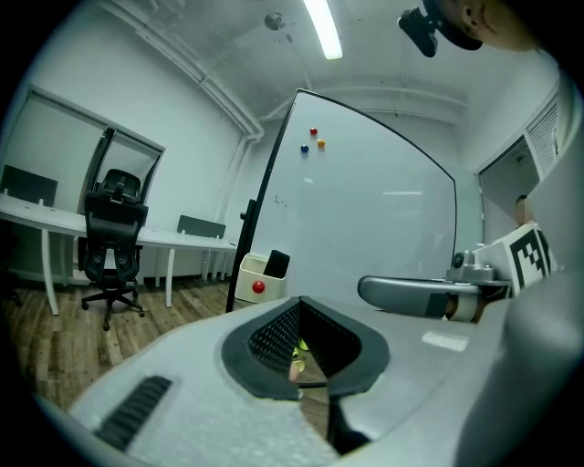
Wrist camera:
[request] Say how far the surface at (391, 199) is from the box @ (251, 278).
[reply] approximately 59.7 centimeters
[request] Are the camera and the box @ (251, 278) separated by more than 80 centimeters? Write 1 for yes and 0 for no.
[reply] 0
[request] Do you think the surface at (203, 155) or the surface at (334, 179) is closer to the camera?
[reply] the surface at (334, 179)
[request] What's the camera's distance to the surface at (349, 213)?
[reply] approximately 46.9 centimeters
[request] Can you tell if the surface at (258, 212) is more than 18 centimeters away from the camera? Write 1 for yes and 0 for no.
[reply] 1
